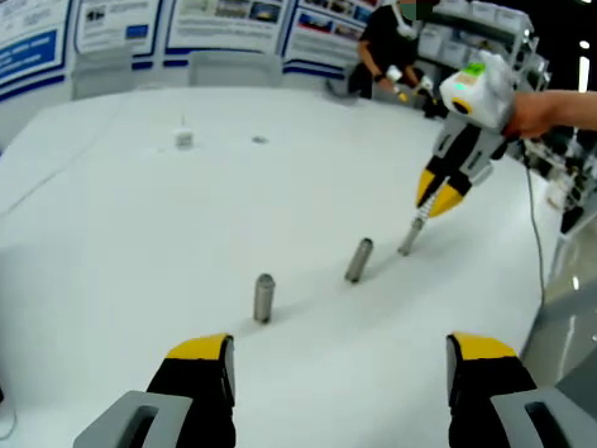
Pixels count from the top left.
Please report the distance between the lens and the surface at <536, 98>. 19.8 centimeters.
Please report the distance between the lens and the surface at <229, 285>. 26.0 centimeters.
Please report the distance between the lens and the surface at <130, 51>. 127.8 centimeters.
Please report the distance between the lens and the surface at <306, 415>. 17.0 centimeters.
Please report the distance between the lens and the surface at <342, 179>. 48.8 centimeters.
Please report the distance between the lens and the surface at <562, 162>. 325.5 centimeters.
